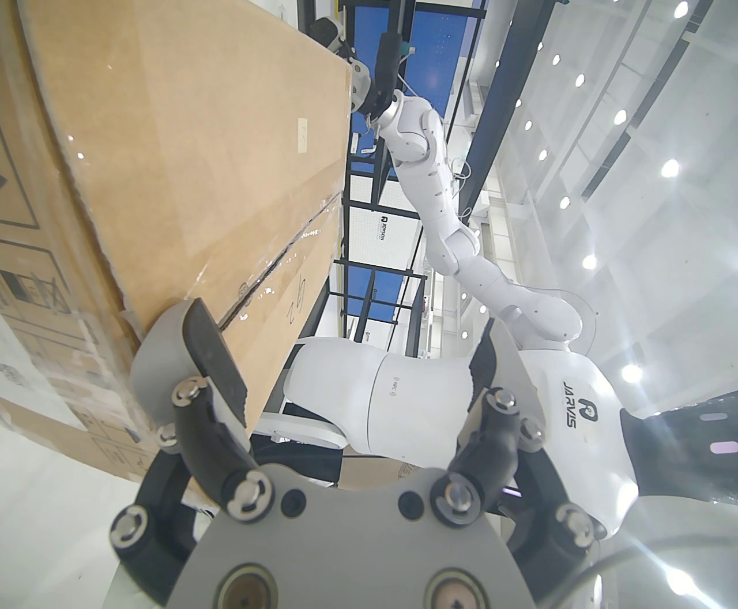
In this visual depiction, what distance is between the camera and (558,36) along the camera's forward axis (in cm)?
424.3

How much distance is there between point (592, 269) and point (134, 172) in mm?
5479

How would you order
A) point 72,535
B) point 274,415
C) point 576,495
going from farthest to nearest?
point 274,415, point 576,495, point 72,535

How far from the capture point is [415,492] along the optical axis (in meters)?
0.057

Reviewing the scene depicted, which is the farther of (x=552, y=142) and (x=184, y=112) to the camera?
(x=552, y=142)

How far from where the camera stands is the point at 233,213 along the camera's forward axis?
12.5 cm

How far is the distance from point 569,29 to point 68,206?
7.135 m

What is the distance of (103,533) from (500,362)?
1.411 feet

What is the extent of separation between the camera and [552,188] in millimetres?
4645

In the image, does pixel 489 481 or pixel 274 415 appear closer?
pixel 489 481

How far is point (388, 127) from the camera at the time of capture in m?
0.506

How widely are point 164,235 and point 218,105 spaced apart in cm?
5.3

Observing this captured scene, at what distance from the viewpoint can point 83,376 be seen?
97 millimetres

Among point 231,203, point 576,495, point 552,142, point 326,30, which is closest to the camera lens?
point 231,203

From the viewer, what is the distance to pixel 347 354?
0.600 m

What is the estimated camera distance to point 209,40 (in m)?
0.083

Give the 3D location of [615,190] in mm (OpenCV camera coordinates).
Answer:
(3813, -1724, 3731)

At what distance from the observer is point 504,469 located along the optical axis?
6.4cm

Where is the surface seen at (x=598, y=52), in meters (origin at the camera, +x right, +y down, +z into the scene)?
(3.743, -3.909, 3.675)

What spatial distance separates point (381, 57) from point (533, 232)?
18.034ft

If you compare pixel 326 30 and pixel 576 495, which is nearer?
pixel 576 495

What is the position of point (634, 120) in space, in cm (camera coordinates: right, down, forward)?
(387.0, -259.6, 337.2)

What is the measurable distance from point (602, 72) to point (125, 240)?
632.4 centimetres
